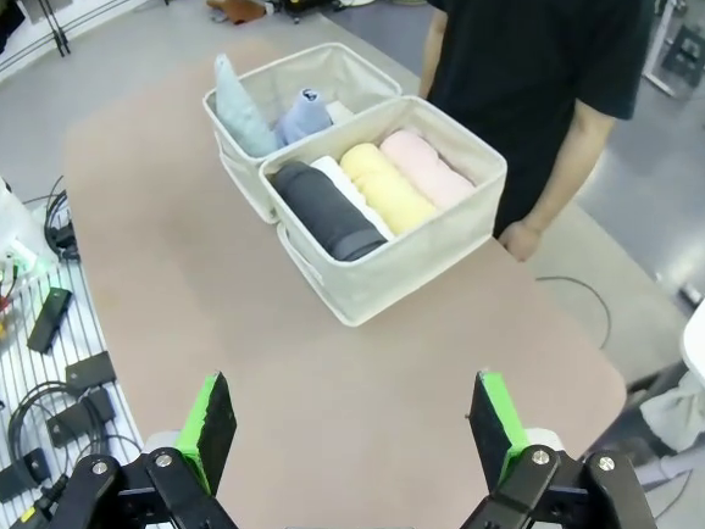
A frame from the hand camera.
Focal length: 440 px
Operator: distance camera pixel (31, 190)
[a] 382.3 cm [b] 210.9 cm
Robot: [b]
Operator: distance from camera to pixel (525, 293)?
[a] 108.8 cm [b] 61.6 cm
Robot: [b]
Operator: Please report how much more distance separates the camera from pixel (42, 63) than from pixel (243, 196).
[a] 392.8 cm [b] 663.9 cm [c] 232.4 cm
Robot: [c]
Operator: How much larger is the depth of pixel (78, 223) than that of pixel (449, 215)?
[a] 56.4 cm [b] 92.5 cm [c] 21.0 cm [d] 34.4 cm
Robot: [c]
Operator: At what distance from the camera does pixel (651, 201) appear?
[a] 20.9 cm [b] 182.9 cm [c] 88.8 cm [d] 43.1 cm
Robot: [b]
Operator: Could you tell me how far apart pixel (78, 223) and pixel (525, 293) really are?
[a] 548.8 cm [b] 151.8 cm [c] 288.6 cm [d] 79.8 cm
Robot: [d]
